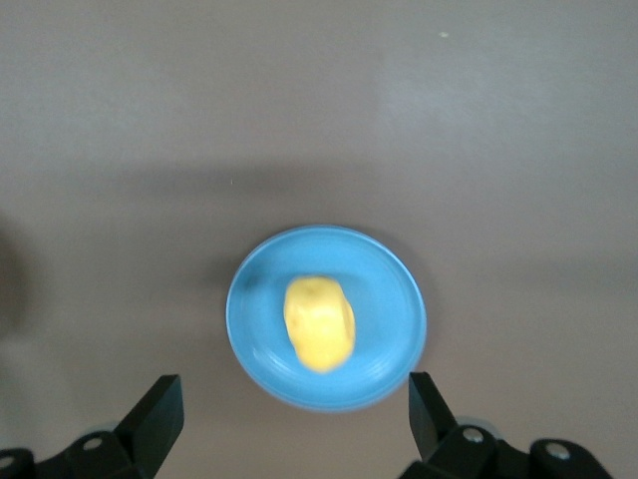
<question>Along the viewing direction, how far away is point column 18, row 347? No need to be exact. Write numbers in words.</question>
<answer>forty-five centimetres</answer>
<question>Find a yellow-orange potato and give the pixel.</question>
<answer>column 319, row 325</answer>
<question>Find the light-blue plate and give the pixel.</question>
<answer>column 391, row 299</answer>
